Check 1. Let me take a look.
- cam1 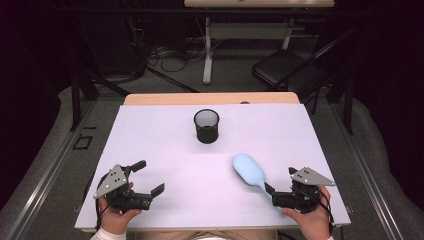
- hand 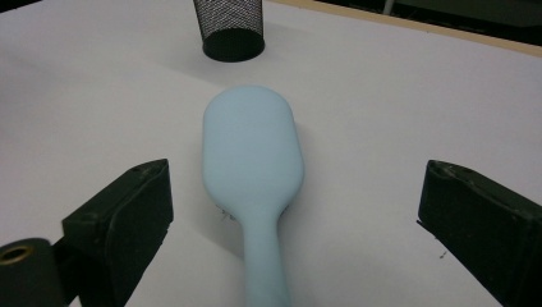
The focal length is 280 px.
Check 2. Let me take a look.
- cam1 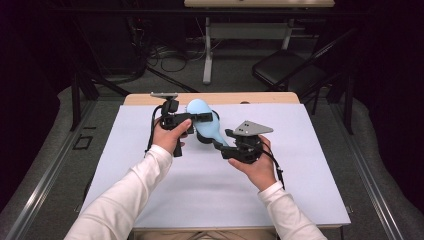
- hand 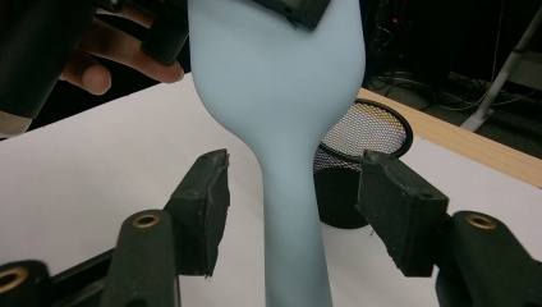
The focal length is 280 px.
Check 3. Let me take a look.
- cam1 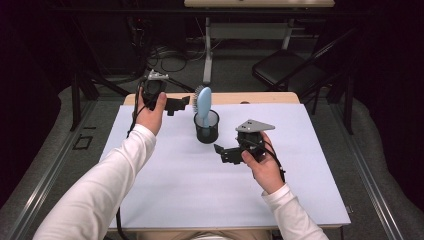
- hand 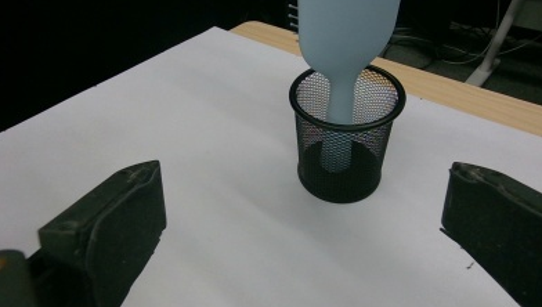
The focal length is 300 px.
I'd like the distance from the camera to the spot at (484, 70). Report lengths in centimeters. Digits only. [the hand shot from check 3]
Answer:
144.3
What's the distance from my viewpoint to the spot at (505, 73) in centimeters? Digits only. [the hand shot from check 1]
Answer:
32.8
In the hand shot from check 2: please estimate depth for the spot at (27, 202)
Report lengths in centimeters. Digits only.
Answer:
30.3
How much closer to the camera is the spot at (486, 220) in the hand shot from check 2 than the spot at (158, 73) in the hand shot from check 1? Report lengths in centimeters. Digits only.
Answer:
26.2
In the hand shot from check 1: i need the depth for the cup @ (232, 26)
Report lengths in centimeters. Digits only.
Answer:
31.4
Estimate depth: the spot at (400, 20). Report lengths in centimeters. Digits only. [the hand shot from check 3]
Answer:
186.6
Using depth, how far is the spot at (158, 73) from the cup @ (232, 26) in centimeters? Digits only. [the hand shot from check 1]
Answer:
10.4
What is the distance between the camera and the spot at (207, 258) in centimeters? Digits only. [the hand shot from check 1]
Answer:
18.2
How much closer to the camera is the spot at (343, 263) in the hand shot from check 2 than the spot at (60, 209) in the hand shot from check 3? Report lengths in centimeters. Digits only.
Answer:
5.3
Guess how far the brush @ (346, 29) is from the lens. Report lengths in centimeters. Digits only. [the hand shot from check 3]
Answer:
18.9
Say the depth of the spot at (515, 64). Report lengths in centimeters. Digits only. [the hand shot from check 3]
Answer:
153.0
